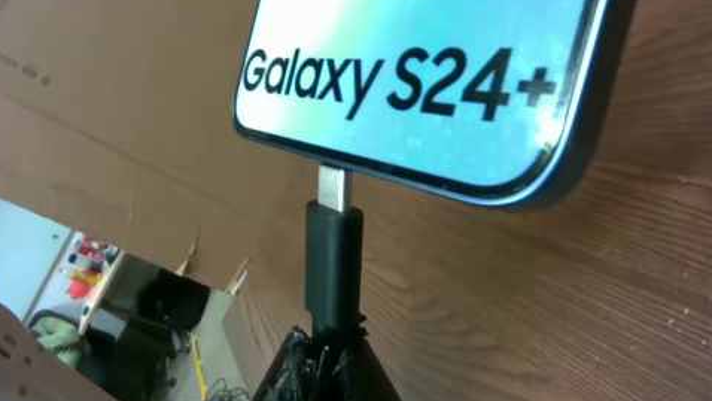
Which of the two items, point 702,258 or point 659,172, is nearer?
point 702,258

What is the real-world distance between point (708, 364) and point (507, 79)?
11.75 inches

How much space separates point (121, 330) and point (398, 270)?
3.448m

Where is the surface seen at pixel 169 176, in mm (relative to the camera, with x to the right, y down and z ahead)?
(-323, -41, 822)

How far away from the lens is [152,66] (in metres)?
0.781

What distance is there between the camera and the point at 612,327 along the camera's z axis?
32.4cm

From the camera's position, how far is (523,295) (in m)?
0.392

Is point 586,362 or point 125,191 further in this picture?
point 125,191

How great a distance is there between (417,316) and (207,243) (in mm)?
513

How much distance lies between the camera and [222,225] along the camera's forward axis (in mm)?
880

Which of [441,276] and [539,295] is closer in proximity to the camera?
[539,295]

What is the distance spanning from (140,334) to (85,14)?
319.6 cm

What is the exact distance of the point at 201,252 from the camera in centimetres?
87.0

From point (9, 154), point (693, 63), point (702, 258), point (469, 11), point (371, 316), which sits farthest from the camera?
point (9, 154)

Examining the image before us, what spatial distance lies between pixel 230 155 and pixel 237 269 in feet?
0.699

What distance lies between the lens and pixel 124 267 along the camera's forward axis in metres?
3.358

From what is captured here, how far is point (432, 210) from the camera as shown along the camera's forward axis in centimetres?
53.5

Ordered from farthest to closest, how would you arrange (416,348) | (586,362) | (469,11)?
(416,348) > (586,362) > (469,11)

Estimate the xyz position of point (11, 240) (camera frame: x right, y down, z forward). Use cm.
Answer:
(-240.6, 28.1, 328.0)

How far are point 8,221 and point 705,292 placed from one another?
3952 mm

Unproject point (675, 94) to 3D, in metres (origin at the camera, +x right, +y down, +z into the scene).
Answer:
(0.236, -0.078, 0.359)

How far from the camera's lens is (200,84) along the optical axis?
32.24 inches

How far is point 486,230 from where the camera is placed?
0.456 meters
